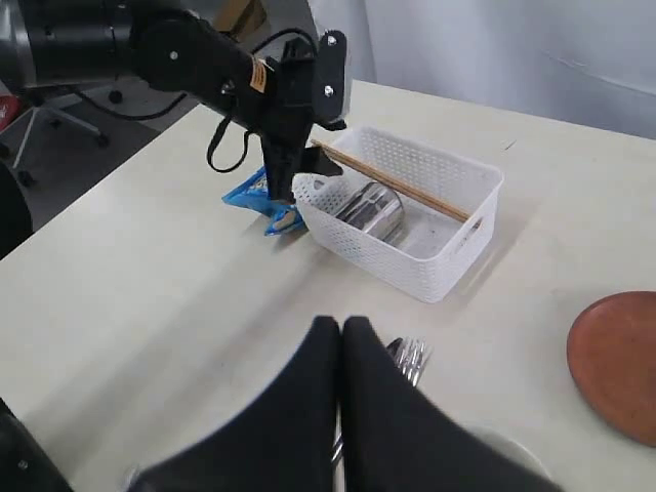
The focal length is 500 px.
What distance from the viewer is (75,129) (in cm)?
274.8

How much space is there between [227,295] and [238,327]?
0.05 metres

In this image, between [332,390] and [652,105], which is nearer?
[332,390]

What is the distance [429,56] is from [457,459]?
2.999 feet

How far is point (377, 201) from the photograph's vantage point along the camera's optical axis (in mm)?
586

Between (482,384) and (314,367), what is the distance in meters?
0.43

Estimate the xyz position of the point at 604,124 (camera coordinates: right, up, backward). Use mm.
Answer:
(432, 158, -794)

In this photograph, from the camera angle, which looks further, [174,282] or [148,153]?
[148,153]

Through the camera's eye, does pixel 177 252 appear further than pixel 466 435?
Yes

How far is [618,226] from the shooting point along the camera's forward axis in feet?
1.84

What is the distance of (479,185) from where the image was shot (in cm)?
56.0

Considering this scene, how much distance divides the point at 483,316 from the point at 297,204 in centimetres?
23.9

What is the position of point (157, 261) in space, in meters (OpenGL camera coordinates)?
(-0.235, -0.050, -0.704)

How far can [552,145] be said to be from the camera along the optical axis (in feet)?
2.19

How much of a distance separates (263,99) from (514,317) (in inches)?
12.87

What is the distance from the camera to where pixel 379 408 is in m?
0.08

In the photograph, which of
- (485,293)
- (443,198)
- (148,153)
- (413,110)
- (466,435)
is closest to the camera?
(466,435)

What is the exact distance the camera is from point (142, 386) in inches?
22.40

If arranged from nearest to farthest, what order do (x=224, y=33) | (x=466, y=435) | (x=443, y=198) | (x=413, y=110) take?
(x=466, y=435)
(x=443, y=198)
(x=413, y=110)
(x=224, y=33)

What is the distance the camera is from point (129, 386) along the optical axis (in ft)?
1.88

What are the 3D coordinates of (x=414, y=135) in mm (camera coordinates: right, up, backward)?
(131, 134, -753)

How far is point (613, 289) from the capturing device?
0.51 meters

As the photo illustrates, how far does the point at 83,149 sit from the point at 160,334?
2.29m
